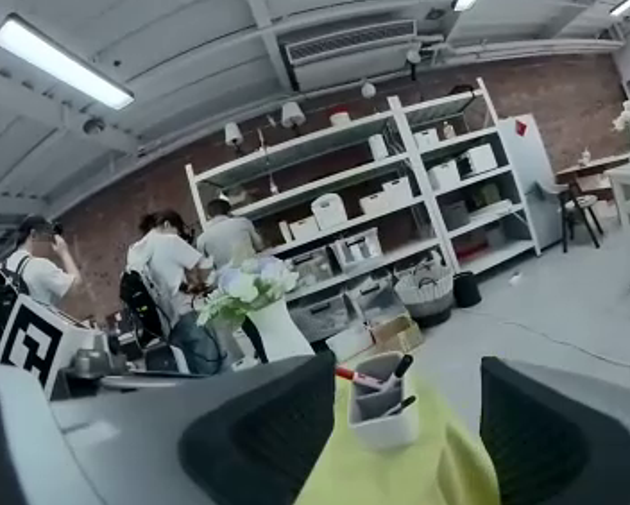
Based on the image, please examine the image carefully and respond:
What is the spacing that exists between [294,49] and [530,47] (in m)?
2.933

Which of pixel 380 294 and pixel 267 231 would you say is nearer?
pixel 380 294

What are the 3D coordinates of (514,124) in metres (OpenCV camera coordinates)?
(1.905, -1.293, 2.002)

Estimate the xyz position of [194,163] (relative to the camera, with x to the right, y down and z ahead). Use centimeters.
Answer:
(-140.3, -96.0, 305.9)

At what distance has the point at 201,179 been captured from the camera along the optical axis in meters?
2.392

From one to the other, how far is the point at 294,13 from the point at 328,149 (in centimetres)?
130.1

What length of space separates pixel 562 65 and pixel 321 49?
3.531m

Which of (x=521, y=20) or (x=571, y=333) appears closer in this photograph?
(x=571, y=333)

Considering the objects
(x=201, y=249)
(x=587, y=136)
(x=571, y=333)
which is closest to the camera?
(x=571, y=333)

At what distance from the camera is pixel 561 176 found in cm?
211.7

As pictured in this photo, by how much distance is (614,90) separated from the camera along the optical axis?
2055 millimetres

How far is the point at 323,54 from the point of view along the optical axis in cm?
211.9

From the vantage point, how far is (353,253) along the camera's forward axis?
2.238 meters

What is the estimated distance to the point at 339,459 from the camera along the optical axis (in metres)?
0.362

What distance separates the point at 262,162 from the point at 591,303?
9.055 ft

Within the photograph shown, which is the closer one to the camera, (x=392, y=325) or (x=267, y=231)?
(x=392, y=325)

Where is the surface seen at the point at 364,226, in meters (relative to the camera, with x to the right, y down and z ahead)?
(0.474, -0.254, 2.637)

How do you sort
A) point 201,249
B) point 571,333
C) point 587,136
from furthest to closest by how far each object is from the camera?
point 587,136, point 201,249, point 571,333

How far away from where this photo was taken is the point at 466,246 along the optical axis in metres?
2.590

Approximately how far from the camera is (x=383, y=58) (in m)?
2.311

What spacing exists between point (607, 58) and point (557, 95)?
174.2cm

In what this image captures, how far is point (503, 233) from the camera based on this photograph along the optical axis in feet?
8.284

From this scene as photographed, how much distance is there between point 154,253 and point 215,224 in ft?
1.744
